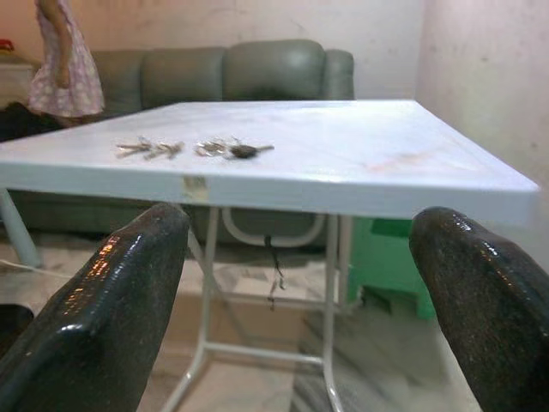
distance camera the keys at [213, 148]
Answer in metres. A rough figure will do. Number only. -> 0.52
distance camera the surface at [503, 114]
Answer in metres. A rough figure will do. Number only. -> 0.95
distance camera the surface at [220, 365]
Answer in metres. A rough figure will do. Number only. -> 1.05
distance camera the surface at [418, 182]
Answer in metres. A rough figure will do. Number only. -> 0.38
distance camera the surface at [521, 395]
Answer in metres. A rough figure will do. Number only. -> 0.06
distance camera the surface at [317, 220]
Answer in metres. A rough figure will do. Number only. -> 0.90
